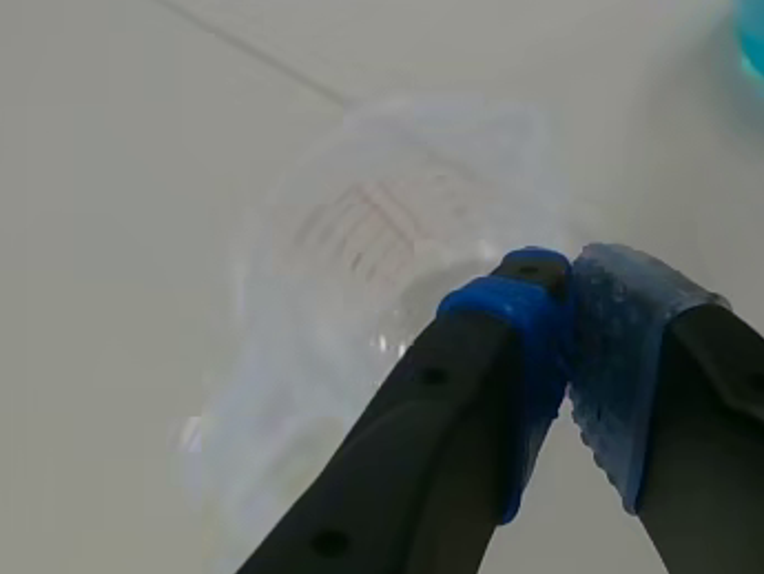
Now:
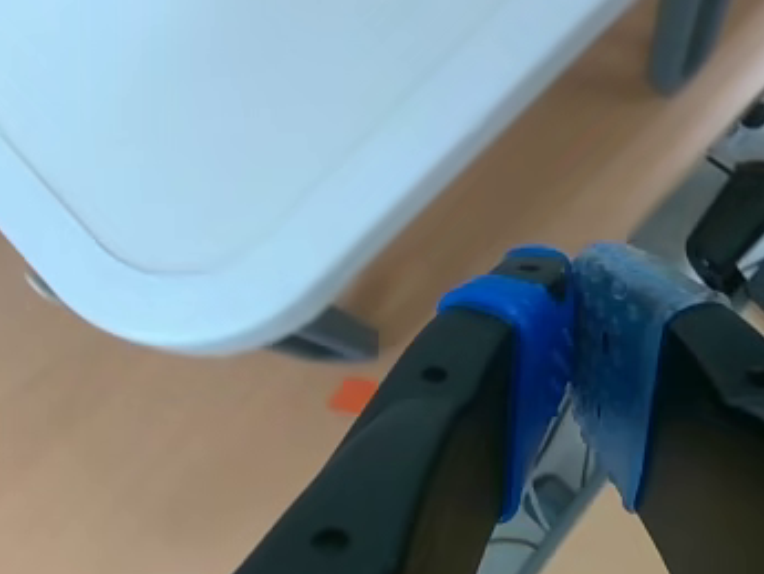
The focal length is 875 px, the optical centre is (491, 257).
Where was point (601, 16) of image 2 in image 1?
out of view
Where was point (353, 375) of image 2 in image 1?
out of view
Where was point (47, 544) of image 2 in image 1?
out of view
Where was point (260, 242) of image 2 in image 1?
out of view
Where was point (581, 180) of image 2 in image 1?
out of view
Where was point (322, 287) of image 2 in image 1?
out of view
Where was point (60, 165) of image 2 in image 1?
out of view
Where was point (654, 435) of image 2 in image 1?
on the gripper
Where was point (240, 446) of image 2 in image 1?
out of view
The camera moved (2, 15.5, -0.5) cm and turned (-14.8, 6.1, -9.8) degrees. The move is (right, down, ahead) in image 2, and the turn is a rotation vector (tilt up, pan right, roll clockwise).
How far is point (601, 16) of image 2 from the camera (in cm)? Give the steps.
In image 1: out of view, so can't triangulate
Estimated depth ~ 29.1 cm
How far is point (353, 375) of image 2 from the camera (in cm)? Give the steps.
In image 1: out of view, so can't triangulate
Estimated depth ~ 49.3 cm
